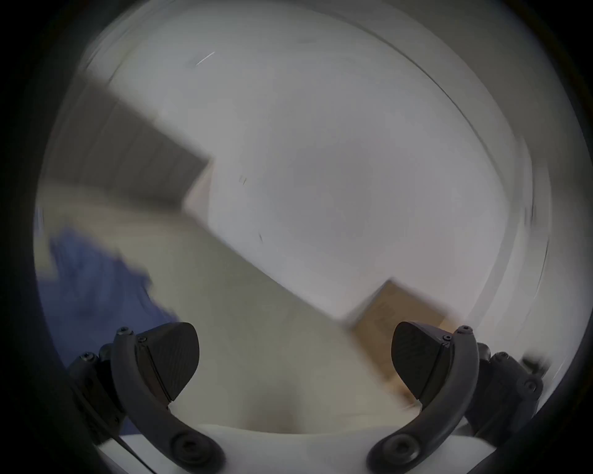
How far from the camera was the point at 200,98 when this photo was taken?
0.984 metres

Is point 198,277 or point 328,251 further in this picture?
point 328,251

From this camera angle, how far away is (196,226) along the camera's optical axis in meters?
1.002

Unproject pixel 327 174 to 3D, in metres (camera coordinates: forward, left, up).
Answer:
(1.101, -0.201, 0.416)

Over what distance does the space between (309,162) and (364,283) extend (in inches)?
36.69

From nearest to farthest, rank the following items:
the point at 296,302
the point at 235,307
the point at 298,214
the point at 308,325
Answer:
the point at 235,307
the point at 308,325
the point at 296,302
the point at 298,214

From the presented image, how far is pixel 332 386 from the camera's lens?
0.444 m

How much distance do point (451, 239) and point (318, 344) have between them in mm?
1455

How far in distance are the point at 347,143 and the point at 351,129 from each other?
0.408 ft

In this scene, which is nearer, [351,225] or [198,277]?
[198,277]

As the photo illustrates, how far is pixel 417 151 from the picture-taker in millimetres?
1098

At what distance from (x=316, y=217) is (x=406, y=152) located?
0.908 meters

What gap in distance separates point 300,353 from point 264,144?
3.920 ft

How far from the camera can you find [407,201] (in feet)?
3.717

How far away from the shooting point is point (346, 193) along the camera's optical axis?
111.8 centimetres

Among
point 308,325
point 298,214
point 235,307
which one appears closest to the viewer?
point 235,307

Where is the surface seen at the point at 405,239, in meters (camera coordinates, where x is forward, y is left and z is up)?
(1.161, -0.822, -0.018)

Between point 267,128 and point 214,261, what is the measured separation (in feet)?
3.062

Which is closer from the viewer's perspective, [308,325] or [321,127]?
[308,325]

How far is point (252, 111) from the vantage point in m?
1.029

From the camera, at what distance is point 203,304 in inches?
18.87

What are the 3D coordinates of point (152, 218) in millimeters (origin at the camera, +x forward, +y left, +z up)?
(647, 692, 94)

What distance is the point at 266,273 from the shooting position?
1.146 metres
